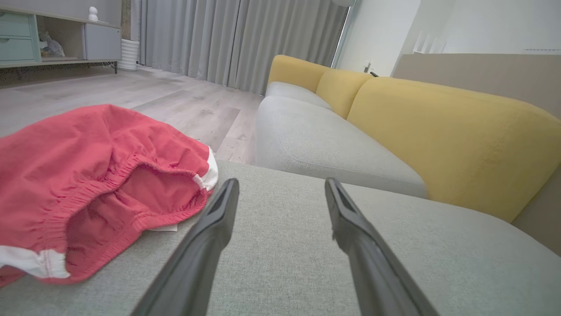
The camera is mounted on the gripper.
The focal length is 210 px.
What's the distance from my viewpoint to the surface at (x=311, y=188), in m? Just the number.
0.408
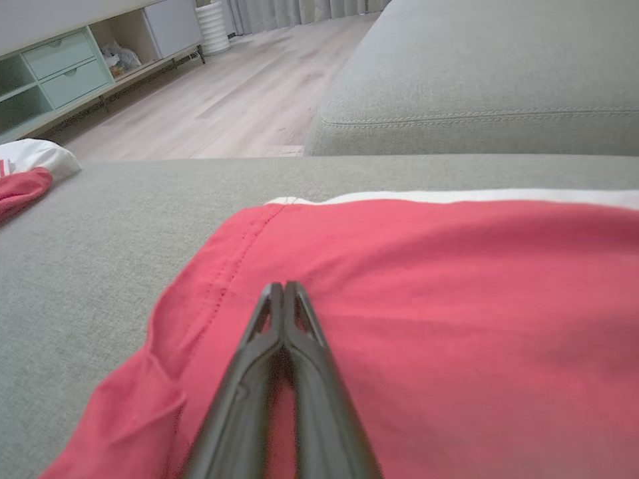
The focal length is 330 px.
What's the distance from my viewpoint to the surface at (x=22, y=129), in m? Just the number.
1.531
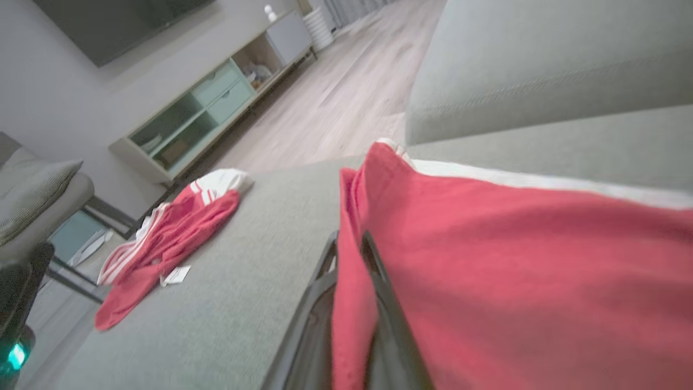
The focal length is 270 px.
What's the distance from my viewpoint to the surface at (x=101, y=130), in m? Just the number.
1.712
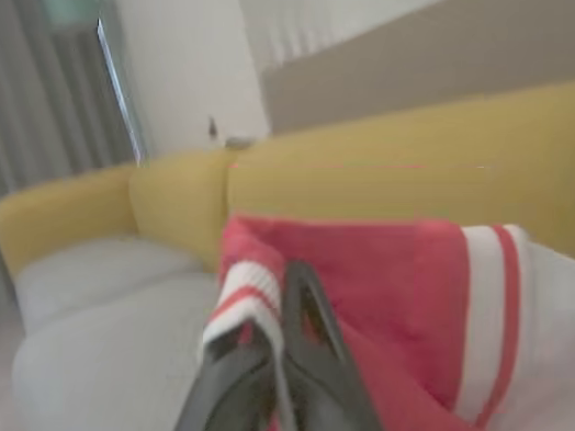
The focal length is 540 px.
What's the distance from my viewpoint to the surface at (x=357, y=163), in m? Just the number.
1.030
